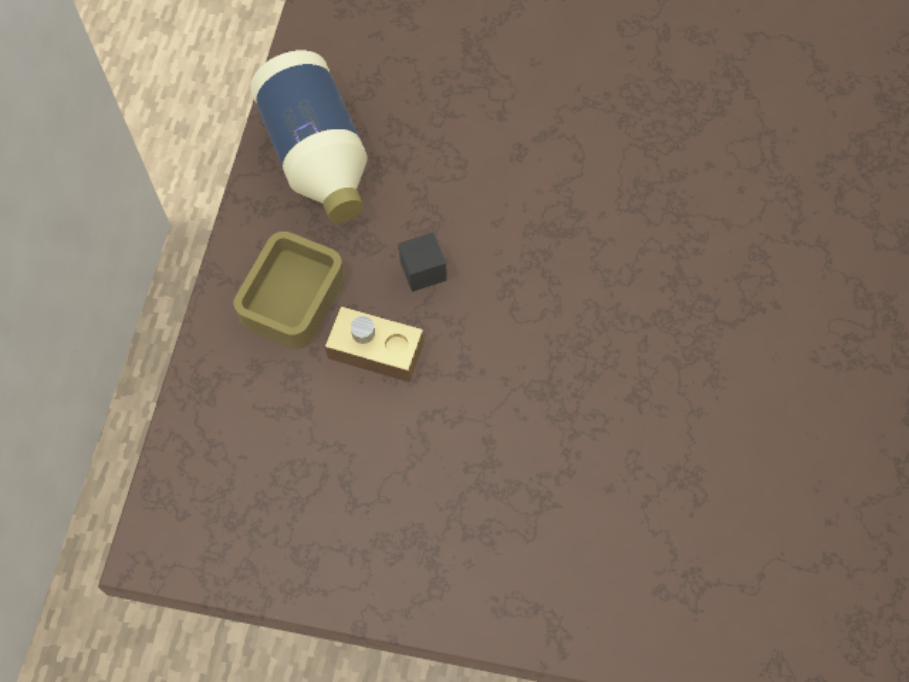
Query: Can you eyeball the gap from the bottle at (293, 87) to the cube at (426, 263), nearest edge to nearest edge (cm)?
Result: 4 cm
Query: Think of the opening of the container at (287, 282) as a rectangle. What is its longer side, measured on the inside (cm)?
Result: 7 cm
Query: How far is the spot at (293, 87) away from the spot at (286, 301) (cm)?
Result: 18 cm
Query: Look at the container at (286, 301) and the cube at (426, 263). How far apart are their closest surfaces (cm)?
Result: 5 cm
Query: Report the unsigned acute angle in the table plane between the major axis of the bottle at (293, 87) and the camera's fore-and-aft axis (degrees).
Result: 20°
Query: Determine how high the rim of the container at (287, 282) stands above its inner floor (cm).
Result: 2 cm
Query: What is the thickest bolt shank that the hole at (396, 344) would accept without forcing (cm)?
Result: 2 cm
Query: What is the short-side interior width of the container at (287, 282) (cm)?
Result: 5 cm
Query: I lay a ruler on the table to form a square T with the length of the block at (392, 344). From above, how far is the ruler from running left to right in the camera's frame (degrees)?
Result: 71°
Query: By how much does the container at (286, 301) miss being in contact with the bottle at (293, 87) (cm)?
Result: 2 cm
